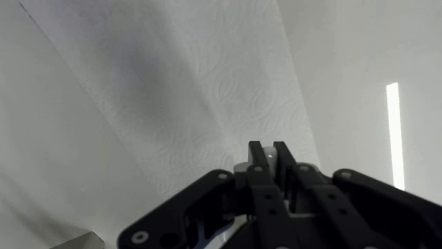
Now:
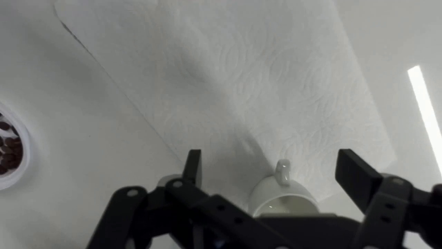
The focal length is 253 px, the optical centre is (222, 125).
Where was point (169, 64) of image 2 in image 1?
[125, 65]
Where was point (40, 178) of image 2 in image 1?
out of view
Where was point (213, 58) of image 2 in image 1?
[168, 67]
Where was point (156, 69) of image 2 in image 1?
[111, 67]
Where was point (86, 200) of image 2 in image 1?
[30, 173]
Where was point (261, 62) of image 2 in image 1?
[213, 80]
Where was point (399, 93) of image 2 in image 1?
[331, 130]
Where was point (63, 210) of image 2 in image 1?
[5, 178]
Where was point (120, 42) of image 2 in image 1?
[78, 35]
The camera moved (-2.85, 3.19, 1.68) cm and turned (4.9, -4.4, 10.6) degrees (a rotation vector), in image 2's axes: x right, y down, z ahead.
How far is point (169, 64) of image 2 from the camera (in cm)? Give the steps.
Match in image 1: (125, 65)
Lens distortion: small
Corrected for the turn = (125, 65) rotated by (-4.9, 4.4, -10.6) degrees = (141, 105)
Parallax in y = 105 − 64 = 41 px
Pixels from centre = 105 − 125 = -20 px
Depth = (focal length × move down − pixels from centre × move ahead) / parallax = (253 × 3.19 − (-20) × 1.68) / 41 = (807.07 − (-33.6)) / 41 = 840.67 / 41 = 20.5 cm
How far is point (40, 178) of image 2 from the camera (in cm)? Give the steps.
Match in image 1: out of view, so can't triangulate
Estimated depth ≈ 24.6 cm
